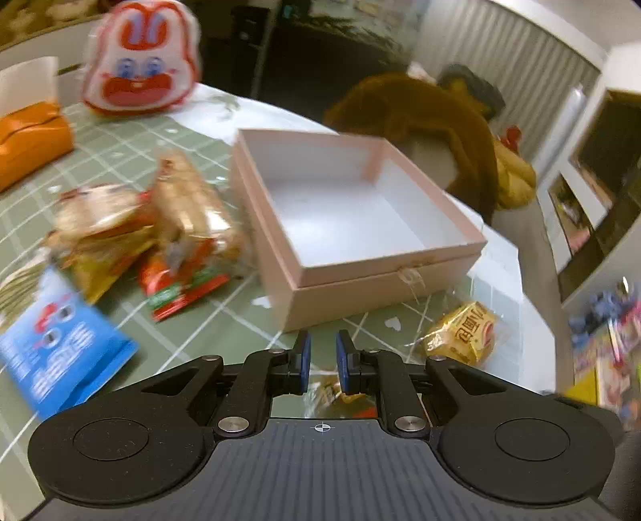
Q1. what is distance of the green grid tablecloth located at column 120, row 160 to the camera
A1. about 30.1cm

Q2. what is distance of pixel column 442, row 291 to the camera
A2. about 29.1cm

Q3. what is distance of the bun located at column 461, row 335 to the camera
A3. about 20.8cm

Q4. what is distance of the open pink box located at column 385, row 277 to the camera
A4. about 21.5cm

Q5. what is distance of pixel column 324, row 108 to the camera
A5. about 194.5cm

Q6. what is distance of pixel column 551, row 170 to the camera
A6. about 306.6cm

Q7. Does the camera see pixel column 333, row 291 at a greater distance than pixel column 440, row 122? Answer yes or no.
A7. no

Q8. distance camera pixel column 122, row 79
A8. about 32.1cm

